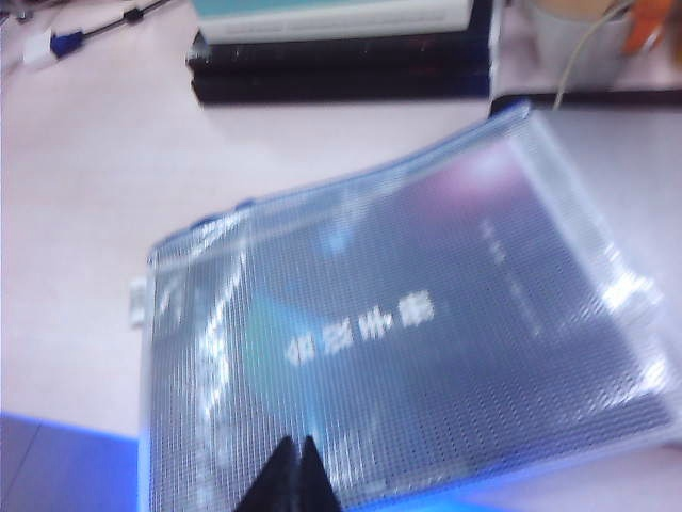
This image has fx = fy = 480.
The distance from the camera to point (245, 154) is 0.453 m.
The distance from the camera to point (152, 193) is 0.452 m.
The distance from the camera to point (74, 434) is 0.339 m.
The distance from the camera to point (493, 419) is 0.263 m.
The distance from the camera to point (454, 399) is 0.273 m.
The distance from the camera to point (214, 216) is 0.417 m.
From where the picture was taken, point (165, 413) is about 0.319 m away.
